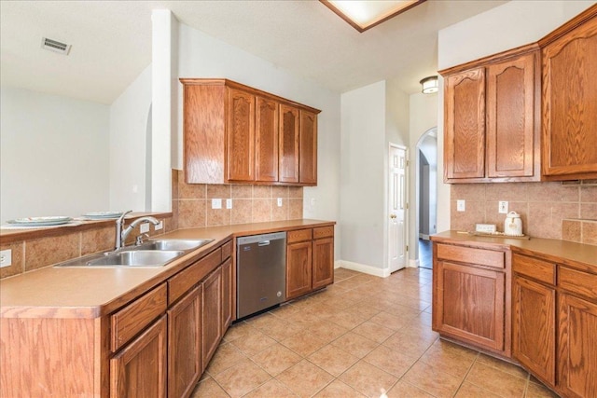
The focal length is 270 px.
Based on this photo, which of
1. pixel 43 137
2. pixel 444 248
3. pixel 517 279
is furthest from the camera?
pixel 43 137

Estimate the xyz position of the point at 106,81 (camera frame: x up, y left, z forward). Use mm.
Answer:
(1942, 3167, 4508)

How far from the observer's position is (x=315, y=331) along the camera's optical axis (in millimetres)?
2602

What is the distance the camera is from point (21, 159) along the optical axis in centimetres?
470

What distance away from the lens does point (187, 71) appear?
2.92 metres

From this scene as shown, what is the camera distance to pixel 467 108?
2539 millimetres

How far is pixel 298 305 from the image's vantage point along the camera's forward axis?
320 cm

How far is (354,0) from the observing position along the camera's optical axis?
215 centimetres

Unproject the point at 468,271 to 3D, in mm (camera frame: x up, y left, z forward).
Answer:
(-591, -1383, 2217)

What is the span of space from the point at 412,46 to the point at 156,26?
2.84 m

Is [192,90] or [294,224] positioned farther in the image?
[294,224]

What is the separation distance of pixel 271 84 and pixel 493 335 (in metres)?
3.62

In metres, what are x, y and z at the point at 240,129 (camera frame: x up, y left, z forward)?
(0.77, 0.64, 3.00)

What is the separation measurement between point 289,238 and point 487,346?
199 centimetres

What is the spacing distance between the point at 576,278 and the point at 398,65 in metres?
3.19

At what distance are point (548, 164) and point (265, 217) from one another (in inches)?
114

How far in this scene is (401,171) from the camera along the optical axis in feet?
15.4

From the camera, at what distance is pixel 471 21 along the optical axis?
2758 mm

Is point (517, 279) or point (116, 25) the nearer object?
point (517, 279)

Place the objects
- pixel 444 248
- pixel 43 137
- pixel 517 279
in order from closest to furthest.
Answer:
pixel 517 279
pixel 444 248
pixel 43 137

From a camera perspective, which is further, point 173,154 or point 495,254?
point 173,154

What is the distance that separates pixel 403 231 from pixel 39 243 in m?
4.63

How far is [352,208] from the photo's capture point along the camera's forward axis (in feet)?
15.3
